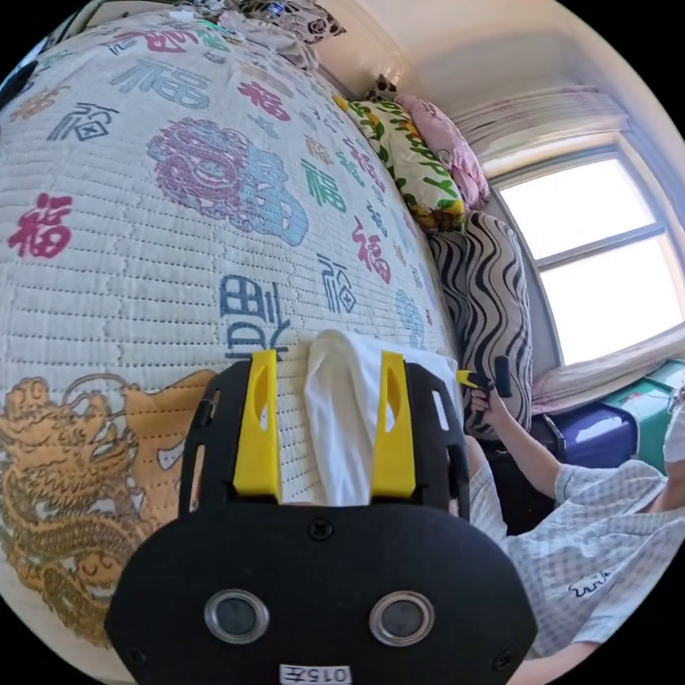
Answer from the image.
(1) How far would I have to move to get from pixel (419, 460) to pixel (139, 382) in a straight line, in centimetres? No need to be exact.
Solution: 13 cm
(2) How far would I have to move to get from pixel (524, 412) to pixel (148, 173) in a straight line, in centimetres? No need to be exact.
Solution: 101 cm
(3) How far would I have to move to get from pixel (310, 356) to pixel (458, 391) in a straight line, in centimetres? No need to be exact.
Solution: 60 cm
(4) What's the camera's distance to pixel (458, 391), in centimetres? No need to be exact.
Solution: The depth is 64 cm.
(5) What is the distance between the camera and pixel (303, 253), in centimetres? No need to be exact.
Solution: About 21 cm.
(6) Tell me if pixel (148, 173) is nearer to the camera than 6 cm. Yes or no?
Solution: No.
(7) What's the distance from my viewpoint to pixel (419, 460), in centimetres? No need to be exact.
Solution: I'd estimate 7 cm.
